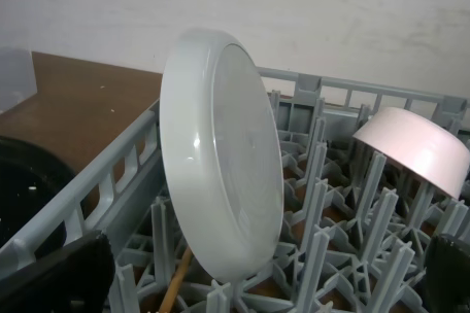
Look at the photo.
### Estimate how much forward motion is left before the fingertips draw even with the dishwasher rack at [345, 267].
13.6 cm

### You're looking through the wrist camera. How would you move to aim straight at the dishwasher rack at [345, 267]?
Right by 6.3 cm; down by 15.4 cm

